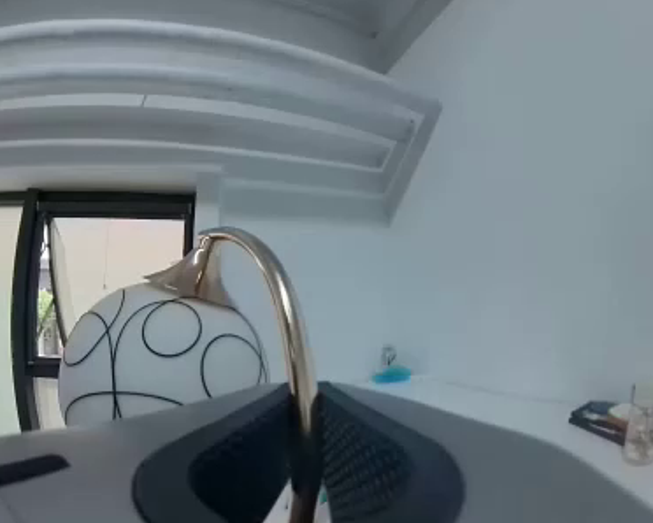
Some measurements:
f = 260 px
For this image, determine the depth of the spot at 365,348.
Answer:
I'd say 1.33 m.
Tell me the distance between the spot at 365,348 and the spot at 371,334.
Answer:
My estimate is 0.08 m.
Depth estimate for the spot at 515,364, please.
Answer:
I'd estimate 0.84 m.
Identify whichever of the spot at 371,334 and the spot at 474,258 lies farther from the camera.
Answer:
It's the spot at 371,334.
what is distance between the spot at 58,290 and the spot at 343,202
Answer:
roughly 1.74 m
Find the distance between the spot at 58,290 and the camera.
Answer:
1.09 m.
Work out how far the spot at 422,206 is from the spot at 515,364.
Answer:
About 0.81 m apart.
